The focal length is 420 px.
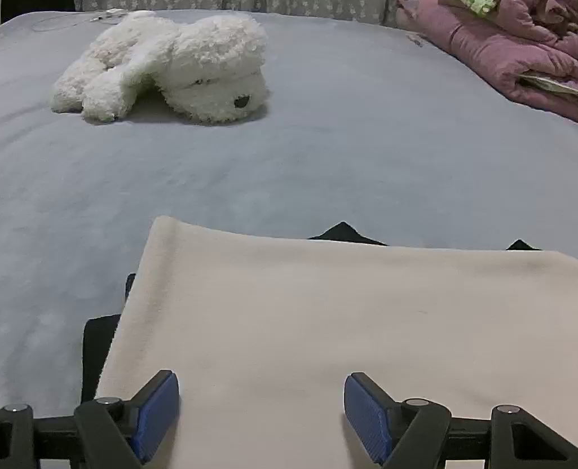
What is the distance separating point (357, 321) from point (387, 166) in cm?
23.2

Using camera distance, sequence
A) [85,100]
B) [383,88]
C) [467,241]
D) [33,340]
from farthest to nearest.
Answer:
[383,88], [85,100], [467,241], [33,340]

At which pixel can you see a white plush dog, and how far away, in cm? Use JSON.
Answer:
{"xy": [172, 66], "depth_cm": 39.7}

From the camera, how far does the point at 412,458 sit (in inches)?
2.74

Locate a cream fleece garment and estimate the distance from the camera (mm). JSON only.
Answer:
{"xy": [370, 320], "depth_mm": 204}

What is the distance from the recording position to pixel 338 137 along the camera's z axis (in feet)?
1.431

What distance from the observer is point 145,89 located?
1.456 ft

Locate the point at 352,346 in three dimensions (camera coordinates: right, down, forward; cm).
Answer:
(3.0, 5.2, 19.0)

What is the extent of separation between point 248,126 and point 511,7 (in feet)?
2.213

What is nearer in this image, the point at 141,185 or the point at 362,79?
the point at 141,185

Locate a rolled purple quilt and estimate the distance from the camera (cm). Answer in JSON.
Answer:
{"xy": [556, 55], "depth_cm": 69.2}

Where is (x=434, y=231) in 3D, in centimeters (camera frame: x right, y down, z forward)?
(11.4, -0.4, 31.6)

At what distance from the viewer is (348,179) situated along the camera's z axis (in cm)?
36.3

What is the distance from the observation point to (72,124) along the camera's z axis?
409mm

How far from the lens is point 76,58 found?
66.8cm

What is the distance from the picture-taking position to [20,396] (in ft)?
0.525

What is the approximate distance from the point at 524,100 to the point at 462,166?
1.553ft

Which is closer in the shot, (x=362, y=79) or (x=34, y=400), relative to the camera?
(x=34, y=400)

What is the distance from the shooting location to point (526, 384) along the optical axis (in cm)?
18.0

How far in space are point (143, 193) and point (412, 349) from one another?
22.7 cm
